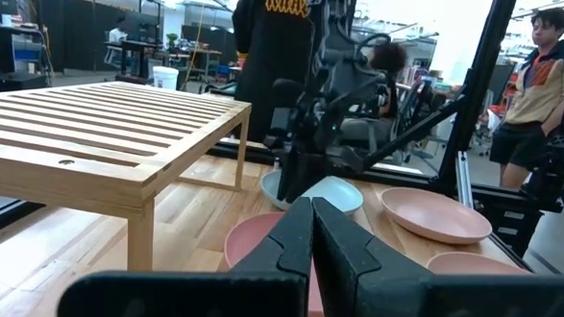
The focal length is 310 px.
Looking at this photo, what's the depth of the spot at (0, 58), in metres? Leave out the unit. Answer: 3.29
Looking at this photo, what's the depth of the spot at (194, 35), in metres? Leave out the unit. Answer: 4.65
Looking at this photo, what's the depth of the spot at (64, 219), in metres? Leave out the unit. Answer: 0.43
